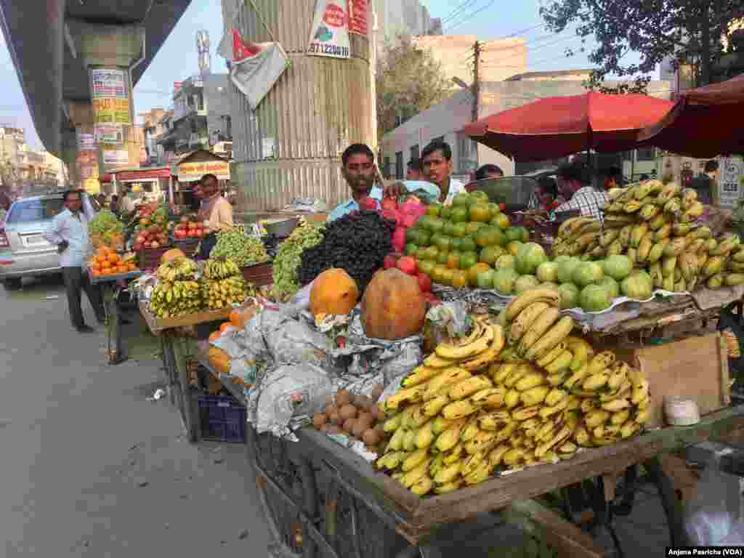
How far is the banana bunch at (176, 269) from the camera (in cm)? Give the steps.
Endpoints: (155, 272), (198, 269)
Actual size ≈ 35.4 cm
Size in the image = sqrt((198 - 155)^2 + (272 - 269)^2) = 43 px
Focal length ≈ 570 px
Distance from the camera = focal length * actual size / size in the image = 570 * 35.4 / 43 = 469.3 cm
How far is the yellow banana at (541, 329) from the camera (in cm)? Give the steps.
Endpoints: (519, 346), (558, 308)
Actual size ≈ 19.1 cm
Size in the image = sqrt((558 - 519)^2 + (346 - 308)^2) = 54 px
Distance from the camera = focal length * actual size / size in the image = 570 * 19.1 / 54 = 201.6 cm
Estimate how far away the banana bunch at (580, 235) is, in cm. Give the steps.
Endpoints: (554, 238), (600, 238)
Actual size ≈ 23.3 cm
Size in the image = 600 - 554 = 46 px
Distance from the camera = focal length * actual size / size in the image = 570 * 23.3 / 46 = 288.7 cm
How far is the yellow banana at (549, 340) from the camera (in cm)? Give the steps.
Endpoints: (528, 359), (572, 319)
Actual size ≈ 20.8 cm
Size in the image = sqrt((572 - 528)^2 + (359 - 319)^2) = 59 px
Distance from the camera = focal length * actual size / size in the image = 570 * 20.8 / 59 = 200.9 cm
